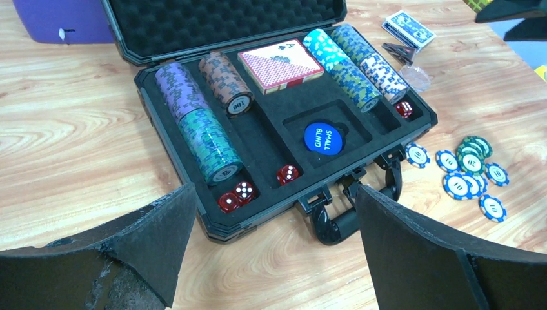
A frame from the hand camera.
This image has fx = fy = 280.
Tell me the sideways offset of the blue button relative to the end effector. Use inches. Number only. Use signs: + is right.

+2

how much further does the gripper need to advance to be level with the dice at column 288, row 174
Use inches. Number only.

3

In order to align with the dice at column 288, row 174, should the arm translate left or right?

right

